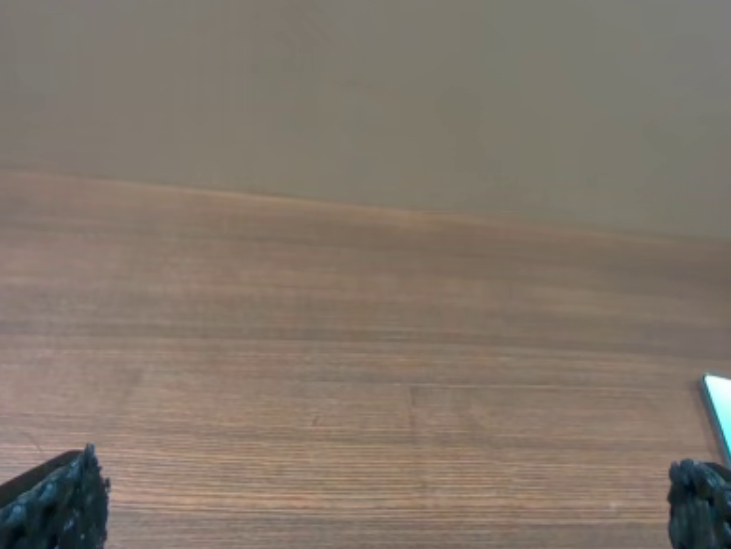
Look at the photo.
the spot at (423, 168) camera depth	0.612 metres
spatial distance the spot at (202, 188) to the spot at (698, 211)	0.533 metres
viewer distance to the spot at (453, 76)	0.567 metres
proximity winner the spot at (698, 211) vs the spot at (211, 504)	the spot at (211, 504)
